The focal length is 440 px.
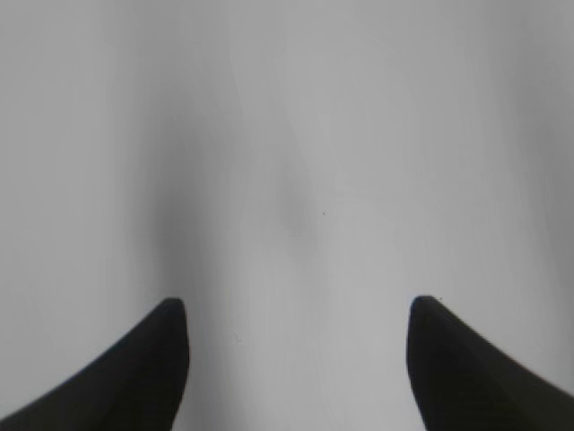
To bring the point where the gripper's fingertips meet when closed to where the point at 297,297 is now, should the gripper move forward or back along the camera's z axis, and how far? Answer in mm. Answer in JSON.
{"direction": "forward", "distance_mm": 235}

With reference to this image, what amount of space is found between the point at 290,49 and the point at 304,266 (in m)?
0.18

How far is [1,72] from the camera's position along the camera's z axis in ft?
1.36

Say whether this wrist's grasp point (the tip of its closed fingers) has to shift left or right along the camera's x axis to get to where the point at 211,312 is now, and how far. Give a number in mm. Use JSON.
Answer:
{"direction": "left", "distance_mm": 67}

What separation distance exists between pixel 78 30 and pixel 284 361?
13.60 inches

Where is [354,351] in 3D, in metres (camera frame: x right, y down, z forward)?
(0.051, 0.116, 0.344)

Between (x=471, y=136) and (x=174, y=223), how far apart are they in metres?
0.25

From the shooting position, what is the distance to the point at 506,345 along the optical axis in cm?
33.2

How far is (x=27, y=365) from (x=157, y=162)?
0.678 ft

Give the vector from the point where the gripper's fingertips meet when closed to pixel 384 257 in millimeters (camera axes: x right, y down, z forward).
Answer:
(73, 10, 228)

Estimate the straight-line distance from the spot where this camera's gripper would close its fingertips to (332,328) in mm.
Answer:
240

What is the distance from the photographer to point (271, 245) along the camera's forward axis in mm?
362

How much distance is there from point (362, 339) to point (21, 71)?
1.271ft

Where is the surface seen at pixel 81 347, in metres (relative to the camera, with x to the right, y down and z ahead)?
(-0.176, 0.122, 0.376)

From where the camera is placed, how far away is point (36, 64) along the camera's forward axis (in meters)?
0.41

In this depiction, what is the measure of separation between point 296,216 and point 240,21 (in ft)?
0.58

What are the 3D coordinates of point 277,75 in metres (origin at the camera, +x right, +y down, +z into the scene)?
(-0.010, -0.108, 0.375)

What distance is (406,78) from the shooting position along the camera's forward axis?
35.9 centimetres

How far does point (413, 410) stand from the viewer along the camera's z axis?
9.6cm

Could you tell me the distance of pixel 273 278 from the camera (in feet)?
1.18

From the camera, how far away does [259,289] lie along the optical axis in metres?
0.36

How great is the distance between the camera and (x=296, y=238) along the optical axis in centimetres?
35.9
